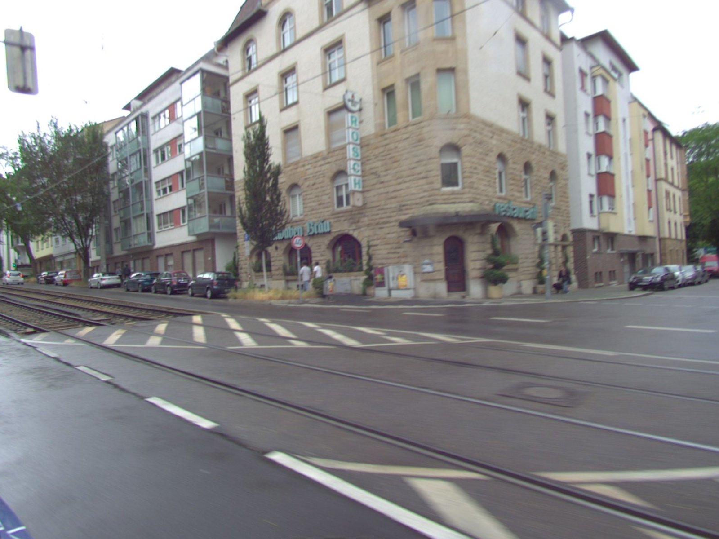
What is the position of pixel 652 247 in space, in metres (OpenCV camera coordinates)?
(28.93, -2.13, 45.99)

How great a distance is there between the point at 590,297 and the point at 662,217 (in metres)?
40.8

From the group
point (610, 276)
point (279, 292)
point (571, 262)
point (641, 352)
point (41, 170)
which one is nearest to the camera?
point (641, 352)

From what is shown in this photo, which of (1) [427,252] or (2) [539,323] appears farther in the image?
(1) [427,252]

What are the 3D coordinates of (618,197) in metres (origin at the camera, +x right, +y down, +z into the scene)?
(19.70, -5.32, 35.34)

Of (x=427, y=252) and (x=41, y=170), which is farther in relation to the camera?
(x=41, y=170)

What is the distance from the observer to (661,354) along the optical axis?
23.9 ft

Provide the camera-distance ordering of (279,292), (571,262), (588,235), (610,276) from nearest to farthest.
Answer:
(279,292), (571,262), (588,235), (610,276)

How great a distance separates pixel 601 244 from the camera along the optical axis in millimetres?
33391

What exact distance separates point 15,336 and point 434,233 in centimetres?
1566

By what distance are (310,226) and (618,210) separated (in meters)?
24.6

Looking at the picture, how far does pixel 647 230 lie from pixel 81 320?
44990 millimetres

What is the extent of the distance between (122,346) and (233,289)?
15332mm

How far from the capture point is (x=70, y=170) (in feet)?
127

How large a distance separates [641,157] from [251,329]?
4306 cm

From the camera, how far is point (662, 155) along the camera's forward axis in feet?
173

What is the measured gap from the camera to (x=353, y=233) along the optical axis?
2289 cm

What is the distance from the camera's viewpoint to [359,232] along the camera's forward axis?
74.3ft

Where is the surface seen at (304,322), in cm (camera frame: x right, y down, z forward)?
(-168, 158, 1361)

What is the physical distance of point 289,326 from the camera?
40.1ft

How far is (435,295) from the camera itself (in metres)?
19.5

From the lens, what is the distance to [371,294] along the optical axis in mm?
21455

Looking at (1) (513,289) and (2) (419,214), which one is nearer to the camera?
(2) (419,214)
